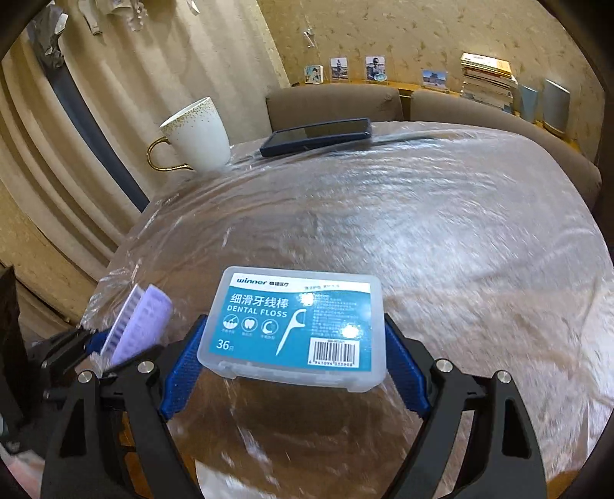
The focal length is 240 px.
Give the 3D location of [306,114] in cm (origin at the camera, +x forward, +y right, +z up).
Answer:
(120.2, 5.9, 84.0)

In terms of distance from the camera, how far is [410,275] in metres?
0.159

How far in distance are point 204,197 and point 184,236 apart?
0.073 m

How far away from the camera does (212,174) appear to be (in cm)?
35.2

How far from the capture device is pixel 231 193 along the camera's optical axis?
294 mm

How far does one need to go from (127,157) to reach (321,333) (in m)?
1.364

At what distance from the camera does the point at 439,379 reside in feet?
0.215

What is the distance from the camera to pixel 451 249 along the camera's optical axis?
15.8 centimetres

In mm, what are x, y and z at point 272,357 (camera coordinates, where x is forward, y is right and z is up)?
(93, -10, -41)

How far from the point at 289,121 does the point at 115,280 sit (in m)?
1.416

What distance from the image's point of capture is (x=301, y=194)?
24.7 cm

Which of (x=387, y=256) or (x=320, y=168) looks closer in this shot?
(x=387, y=256)

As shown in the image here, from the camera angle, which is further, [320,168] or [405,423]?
[320,168]

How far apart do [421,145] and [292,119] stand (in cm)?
130.3

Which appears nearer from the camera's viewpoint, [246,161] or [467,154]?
[467,154]

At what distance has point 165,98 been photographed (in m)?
0.919

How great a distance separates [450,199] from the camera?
186 millimetres
